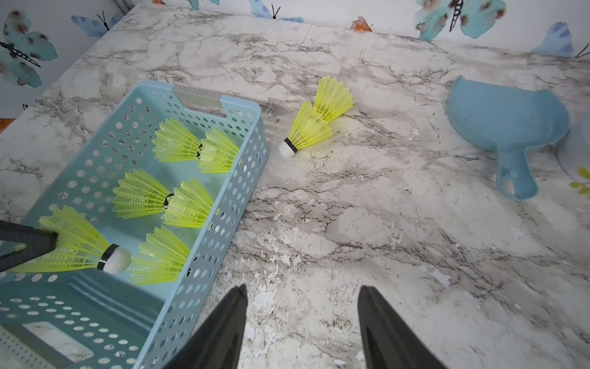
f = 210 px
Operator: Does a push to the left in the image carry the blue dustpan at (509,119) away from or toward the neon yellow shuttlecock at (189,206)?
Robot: toward
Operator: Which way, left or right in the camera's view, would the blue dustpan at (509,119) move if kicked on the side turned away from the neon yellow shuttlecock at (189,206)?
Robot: left
